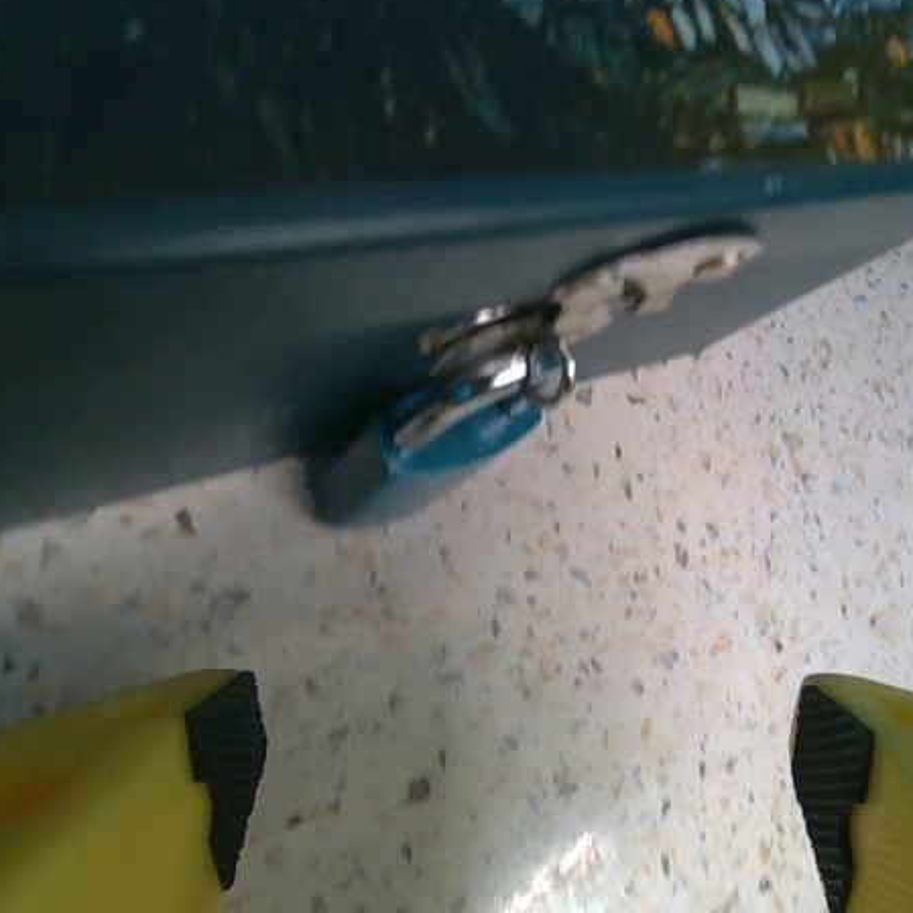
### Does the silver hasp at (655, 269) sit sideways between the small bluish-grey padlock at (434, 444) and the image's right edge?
yes

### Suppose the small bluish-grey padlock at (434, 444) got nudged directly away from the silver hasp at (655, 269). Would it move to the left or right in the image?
left

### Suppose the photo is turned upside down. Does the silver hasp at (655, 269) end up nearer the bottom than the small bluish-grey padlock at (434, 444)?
yes

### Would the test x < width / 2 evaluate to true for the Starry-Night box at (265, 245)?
yes

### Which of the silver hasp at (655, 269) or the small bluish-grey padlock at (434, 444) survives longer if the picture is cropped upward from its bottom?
the silver hasp

